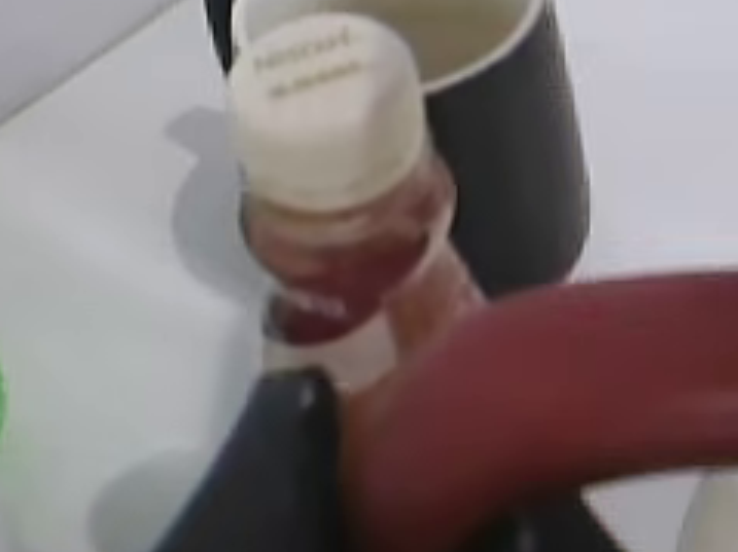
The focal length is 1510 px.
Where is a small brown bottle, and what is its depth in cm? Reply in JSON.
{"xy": [353, 195], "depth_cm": 24.1}
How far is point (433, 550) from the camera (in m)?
0.083
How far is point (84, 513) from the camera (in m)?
0.376
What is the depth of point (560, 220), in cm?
39.9
